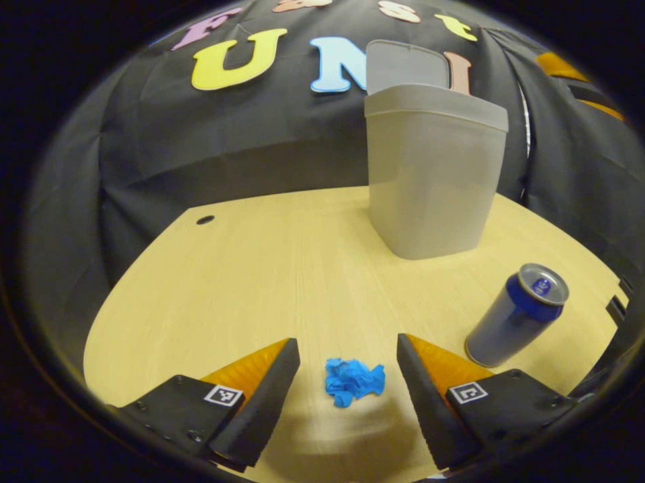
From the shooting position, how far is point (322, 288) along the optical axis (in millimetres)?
303

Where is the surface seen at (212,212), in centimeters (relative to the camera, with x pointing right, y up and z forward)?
(-37.2, 11.0, 65.2)

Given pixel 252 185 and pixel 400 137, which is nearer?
pixel 400 137

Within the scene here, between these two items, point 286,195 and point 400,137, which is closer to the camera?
point 400,137

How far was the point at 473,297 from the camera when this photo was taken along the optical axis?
0.804ft

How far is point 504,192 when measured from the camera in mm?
718

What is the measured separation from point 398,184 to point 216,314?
13.29 inches

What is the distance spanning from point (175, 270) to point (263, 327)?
0.269 meters

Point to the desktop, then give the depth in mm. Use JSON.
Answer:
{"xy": [252, 282], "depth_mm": 327}

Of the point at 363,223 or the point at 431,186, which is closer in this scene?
the point at 431,186

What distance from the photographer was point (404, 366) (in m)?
0.112

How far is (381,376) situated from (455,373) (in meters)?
0.114

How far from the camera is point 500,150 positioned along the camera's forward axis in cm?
23.5

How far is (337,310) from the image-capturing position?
0.864 ft

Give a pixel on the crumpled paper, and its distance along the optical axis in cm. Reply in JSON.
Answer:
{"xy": [353, 381], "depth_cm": 15.6}

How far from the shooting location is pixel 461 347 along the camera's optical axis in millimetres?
180

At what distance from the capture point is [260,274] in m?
0.345

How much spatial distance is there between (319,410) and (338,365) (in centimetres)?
6.0

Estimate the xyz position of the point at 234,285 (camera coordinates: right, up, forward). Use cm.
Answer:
(-14.4, -7.9, 32.2)
